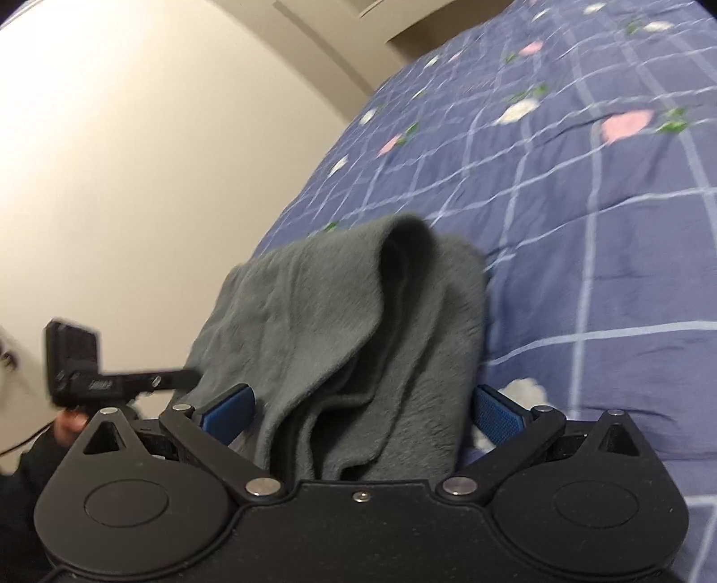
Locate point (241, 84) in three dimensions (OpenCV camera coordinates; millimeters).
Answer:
(-608, -1113, 1319)

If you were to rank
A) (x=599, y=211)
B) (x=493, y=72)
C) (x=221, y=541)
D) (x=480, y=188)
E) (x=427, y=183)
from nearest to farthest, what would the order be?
1. (x=221, y=541)
2. (x=599, y=211)
3. (x=480, y=188)
4. (x=427, y=183)
5. (x=493, y=72)

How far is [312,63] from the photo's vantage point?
144.4 cm

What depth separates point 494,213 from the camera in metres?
0.209

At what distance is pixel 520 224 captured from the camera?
0.602 ft

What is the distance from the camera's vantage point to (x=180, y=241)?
3.770 ft

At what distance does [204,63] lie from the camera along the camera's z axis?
1.178 m

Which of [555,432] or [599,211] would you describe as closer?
[555,432]

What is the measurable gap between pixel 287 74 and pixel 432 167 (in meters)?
1.721

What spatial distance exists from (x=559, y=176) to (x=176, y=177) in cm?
137.9

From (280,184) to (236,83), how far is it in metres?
0.610

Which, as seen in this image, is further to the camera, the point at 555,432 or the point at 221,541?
the point at 555,432

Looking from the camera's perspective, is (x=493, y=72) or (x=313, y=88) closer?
(x=493, y=72)

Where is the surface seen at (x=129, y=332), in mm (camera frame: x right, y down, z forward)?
(-847, 84, 1001)

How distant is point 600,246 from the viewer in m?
0.123

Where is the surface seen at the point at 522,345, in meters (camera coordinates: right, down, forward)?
(0.070, 0.016, 0.137)

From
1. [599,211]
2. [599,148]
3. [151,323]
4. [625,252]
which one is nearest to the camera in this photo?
[625,252]

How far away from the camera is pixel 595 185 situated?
14.3 centimetres

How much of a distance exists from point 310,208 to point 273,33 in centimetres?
160.5

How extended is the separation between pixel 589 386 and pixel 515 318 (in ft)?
0.184

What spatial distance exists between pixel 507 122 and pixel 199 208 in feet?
4.122

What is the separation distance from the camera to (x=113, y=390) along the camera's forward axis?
7.91 inches

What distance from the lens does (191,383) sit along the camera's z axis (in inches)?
9.63
